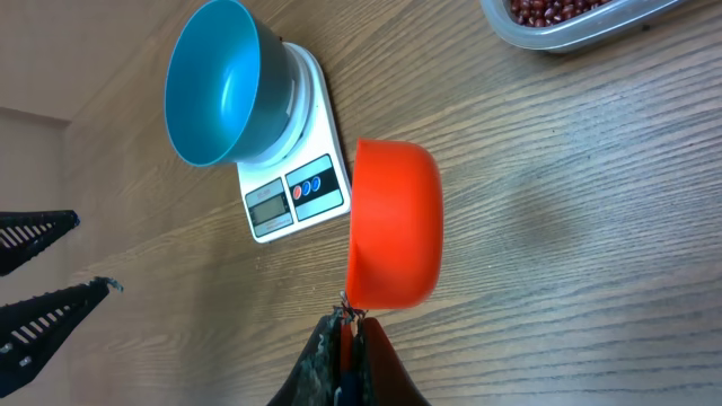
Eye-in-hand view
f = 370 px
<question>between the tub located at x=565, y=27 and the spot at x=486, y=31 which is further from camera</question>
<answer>I think the spot at x=486, y=31.</answer>
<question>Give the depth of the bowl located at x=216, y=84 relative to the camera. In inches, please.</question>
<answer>The bowl located at x=216, y=84 sits about 17.3 inches away.</answer>
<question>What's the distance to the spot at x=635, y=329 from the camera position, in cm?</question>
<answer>Close to 24.1 centimetres.</answer>
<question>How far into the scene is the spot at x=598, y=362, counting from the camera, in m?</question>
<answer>About 0.253 metres from the camera.</answer>
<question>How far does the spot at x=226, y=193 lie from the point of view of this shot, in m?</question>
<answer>Roughly 0.507 metres.</answer>
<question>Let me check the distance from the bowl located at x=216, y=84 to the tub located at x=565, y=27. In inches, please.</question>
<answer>Looks like 14.7 inches.</answer>
